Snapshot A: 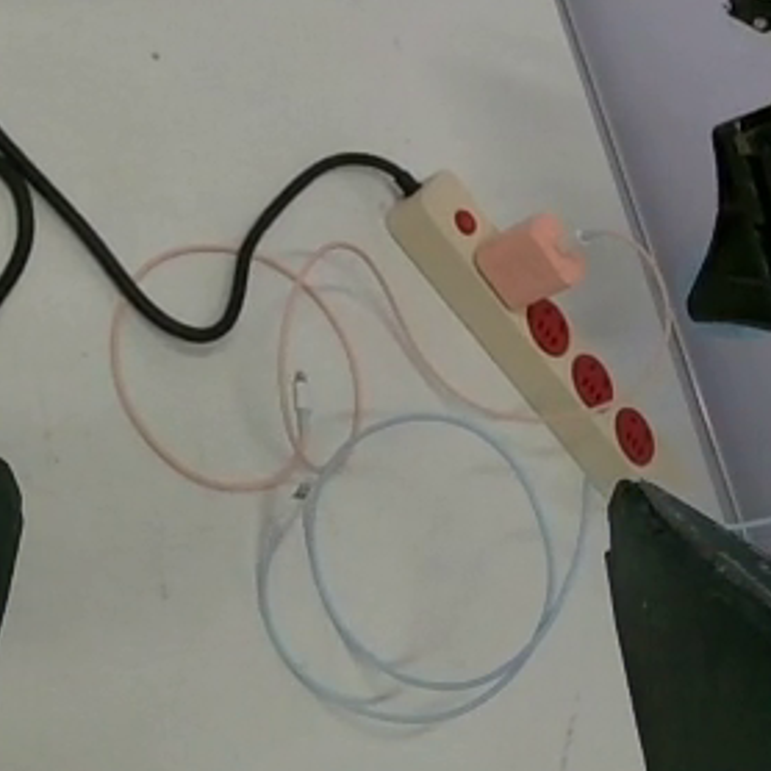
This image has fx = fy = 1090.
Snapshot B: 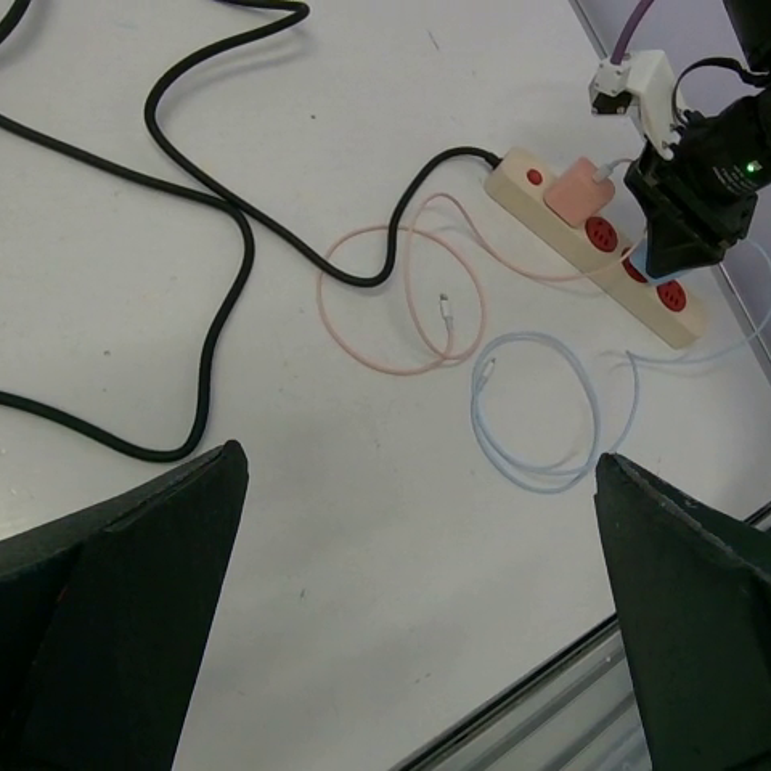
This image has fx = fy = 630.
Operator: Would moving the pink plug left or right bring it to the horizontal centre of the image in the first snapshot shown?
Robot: left
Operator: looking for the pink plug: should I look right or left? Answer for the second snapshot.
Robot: right
